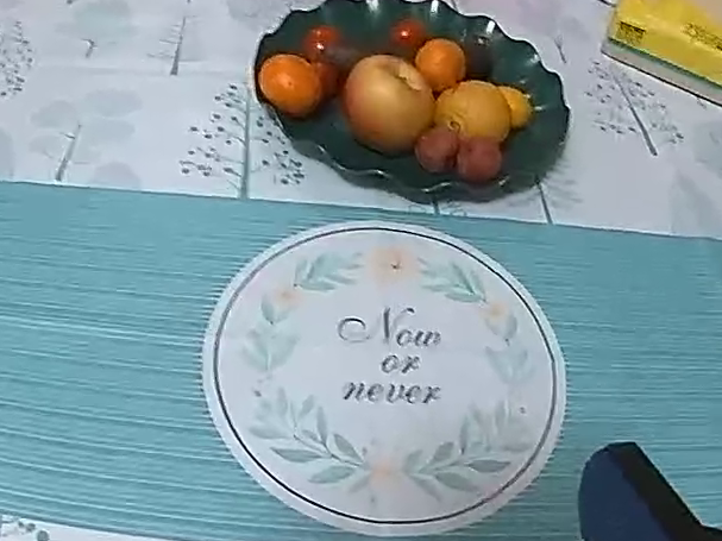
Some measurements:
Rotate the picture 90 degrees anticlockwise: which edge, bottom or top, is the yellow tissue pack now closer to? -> Top
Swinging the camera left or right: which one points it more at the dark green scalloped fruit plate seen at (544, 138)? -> Right
